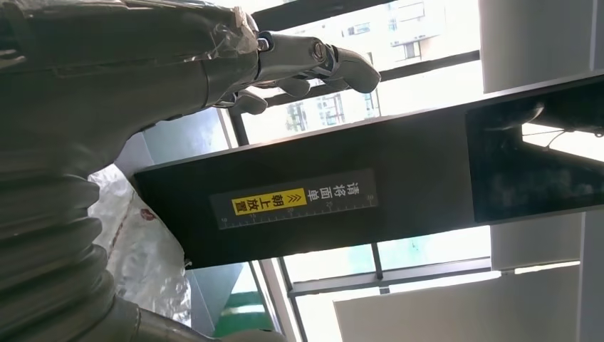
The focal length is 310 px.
Prompt: What's the z-distance of the surface at <412, 104> from the camera?
Response: 1.53 metres

